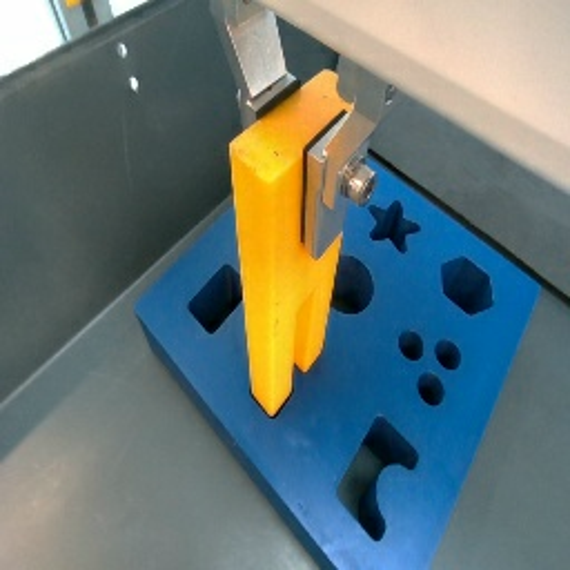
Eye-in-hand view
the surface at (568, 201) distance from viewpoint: 32.0 cm
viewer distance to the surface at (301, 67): 39.4 cm
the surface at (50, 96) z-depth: 23.6 cm
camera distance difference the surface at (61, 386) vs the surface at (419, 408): 4.9 cm
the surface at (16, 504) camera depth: 24.2 cm
